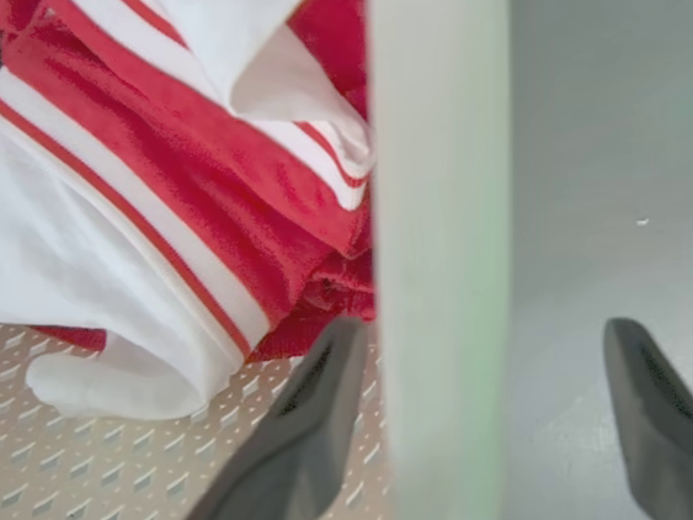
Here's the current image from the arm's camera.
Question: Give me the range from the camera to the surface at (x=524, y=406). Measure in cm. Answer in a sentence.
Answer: The range from the camera to the surface at (x=524, y=406) is 27.2 centimetres.

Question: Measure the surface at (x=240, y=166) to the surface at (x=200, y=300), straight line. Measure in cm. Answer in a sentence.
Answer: A string stretched from the surface at (x=240, y=166) to the surface at (x=200, y=300) would measure 4.6 centimetres.

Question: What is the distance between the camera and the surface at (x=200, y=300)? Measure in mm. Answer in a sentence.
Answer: From the viewpoint of this photo, the surface at (x=200, y=300) is 210 millimetres away.

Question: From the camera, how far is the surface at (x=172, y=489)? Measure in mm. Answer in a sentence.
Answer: The estimated depth of the surface at (x=172, y=489) from the camera is 208 millimetres.

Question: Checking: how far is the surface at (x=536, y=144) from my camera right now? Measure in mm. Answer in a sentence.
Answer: Along the camera's viewing axis, the surface at (x=536, y=144) is 232 millimetres out.

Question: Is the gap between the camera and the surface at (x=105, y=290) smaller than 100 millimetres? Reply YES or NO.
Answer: NO

